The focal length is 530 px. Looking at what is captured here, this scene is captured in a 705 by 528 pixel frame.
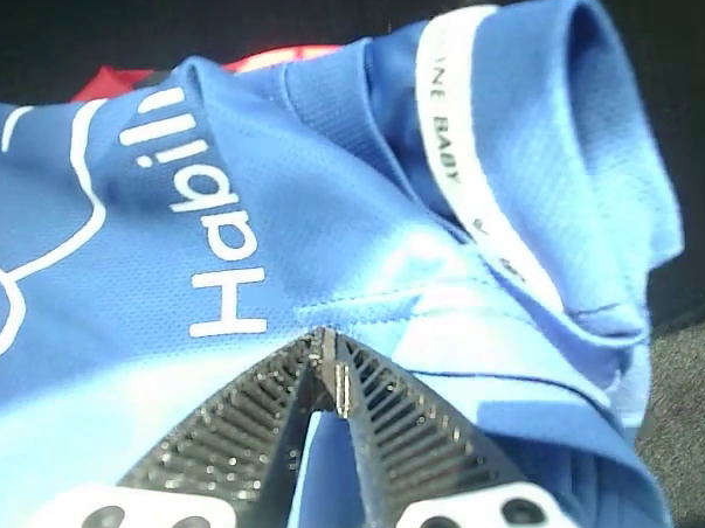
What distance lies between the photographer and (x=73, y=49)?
0.717 ft

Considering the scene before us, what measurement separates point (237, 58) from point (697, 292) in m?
0.223

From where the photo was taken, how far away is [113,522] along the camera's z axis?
73 millimetres

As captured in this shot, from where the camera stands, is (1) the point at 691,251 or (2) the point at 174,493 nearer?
(2) the point at 174,493

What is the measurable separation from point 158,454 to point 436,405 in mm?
50

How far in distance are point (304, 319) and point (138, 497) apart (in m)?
0.083

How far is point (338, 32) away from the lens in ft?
0.739

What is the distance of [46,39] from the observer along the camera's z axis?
21.8 cm

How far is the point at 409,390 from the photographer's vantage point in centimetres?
10.6

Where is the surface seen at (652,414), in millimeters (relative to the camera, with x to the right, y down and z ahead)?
(134, 67, 239)

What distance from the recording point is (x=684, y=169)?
0.763 feet

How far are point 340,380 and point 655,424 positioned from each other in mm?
191

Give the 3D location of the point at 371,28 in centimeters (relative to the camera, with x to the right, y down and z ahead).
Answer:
(0.8, -10.0, 22.6)

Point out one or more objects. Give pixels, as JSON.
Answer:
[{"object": "collar", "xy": [531, 139]}, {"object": "red shirt", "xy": [277, 56]}, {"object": "blue shirt", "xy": [272, 210]}]

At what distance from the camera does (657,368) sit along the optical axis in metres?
0.236

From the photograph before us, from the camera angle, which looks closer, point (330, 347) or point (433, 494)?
point (433, 494)

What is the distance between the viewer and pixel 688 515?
0.242m

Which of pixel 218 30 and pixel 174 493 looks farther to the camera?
pixel 218 30
